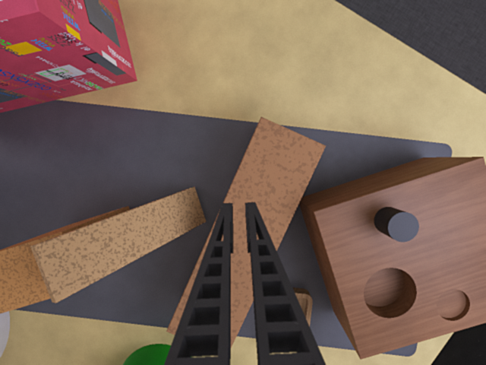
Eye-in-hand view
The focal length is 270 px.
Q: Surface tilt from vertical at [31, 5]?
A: 89 degrees
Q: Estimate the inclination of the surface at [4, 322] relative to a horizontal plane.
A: 77 degrees
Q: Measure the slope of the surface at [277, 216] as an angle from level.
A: 0 degrees
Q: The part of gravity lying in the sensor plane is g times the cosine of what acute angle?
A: 85 degrees
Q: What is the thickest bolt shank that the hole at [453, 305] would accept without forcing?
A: 3 cm
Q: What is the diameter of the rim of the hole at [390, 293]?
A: 5 cm
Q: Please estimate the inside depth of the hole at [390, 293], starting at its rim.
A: 2 cm
